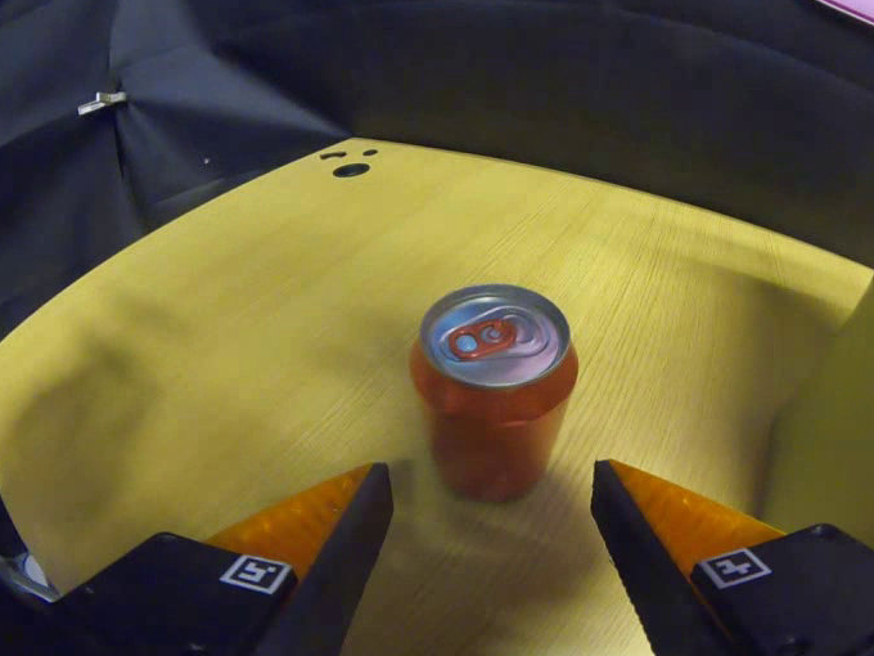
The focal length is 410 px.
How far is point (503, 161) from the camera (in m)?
0.552
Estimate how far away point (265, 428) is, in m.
0.224
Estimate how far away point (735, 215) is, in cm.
43.3
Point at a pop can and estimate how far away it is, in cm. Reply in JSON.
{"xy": [494, 358], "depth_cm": 13.6}
